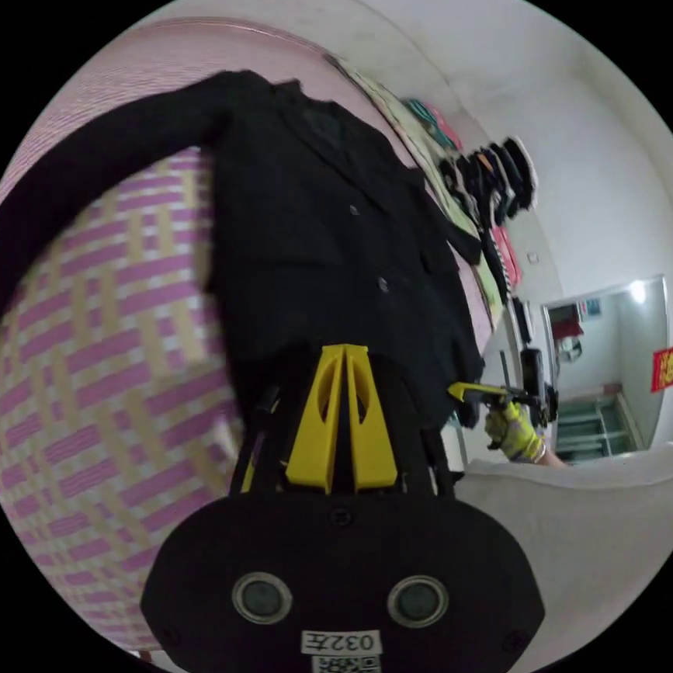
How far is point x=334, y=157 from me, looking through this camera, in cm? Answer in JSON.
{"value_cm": 29.7}
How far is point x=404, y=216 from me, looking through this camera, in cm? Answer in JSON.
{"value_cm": 40.4}
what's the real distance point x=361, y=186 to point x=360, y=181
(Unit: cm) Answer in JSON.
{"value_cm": 1.6}
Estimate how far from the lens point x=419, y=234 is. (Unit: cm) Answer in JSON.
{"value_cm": 42.6}
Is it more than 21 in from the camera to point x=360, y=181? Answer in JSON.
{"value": false}
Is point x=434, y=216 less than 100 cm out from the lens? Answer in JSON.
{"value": true}
